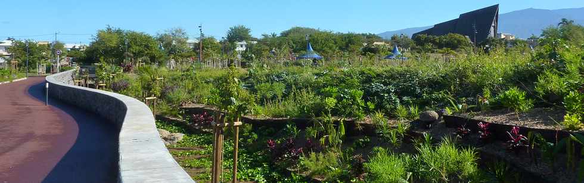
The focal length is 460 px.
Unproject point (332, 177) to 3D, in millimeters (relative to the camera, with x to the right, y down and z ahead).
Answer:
(588, 1262, 6770)

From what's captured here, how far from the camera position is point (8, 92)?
22938 mm

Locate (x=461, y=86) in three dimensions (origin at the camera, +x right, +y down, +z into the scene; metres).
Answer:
(3.36, -0.11, 9.20)

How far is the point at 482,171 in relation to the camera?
5770mm

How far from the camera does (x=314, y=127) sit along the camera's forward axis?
27.7 ft

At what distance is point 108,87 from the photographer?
73.7 feet

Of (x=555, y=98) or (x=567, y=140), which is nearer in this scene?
(x=567, y=140)

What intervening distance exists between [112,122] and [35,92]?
1478 cm

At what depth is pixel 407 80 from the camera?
33.3 ft

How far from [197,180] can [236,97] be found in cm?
135

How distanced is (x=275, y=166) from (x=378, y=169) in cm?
231

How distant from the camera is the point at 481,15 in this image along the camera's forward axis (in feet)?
246

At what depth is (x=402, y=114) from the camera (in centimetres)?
801

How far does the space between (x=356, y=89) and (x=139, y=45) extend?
42076mm

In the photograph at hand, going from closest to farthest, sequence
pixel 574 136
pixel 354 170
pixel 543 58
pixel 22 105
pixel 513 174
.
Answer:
pixel 574 136
pixel 513 174
pixel 354 170
pixel 543 58
pixel 22 105

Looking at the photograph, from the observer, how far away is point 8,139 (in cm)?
919

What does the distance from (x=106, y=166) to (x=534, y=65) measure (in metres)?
7.61

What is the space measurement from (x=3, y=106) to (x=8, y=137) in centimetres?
776

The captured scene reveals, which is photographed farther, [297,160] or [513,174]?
[297,160]

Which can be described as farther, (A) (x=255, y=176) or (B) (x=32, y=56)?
(B) (x=32, y=56)

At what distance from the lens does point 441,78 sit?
967 centimetres

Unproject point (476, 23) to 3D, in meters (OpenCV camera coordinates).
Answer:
(29.78, -10.97, 74.81)

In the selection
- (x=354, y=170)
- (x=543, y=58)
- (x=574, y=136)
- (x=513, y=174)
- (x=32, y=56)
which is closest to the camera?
(x=574, y=136)
